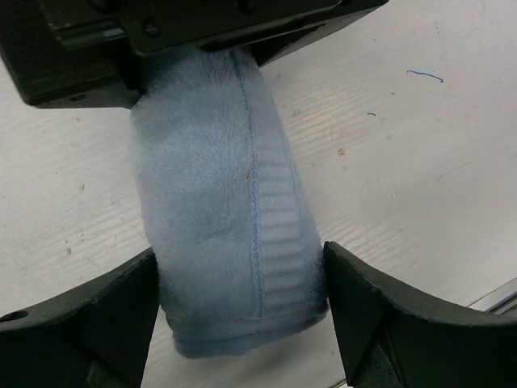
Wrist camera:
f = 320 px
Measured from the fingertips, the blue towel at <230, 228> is 4cm away.
